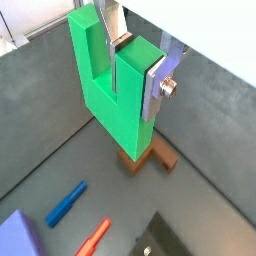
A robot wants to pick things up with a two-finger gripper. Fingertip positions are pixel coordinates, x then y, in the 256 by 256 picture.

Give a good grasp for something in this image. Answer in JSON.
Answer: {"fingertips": [[64, 195], [73, 213]]}

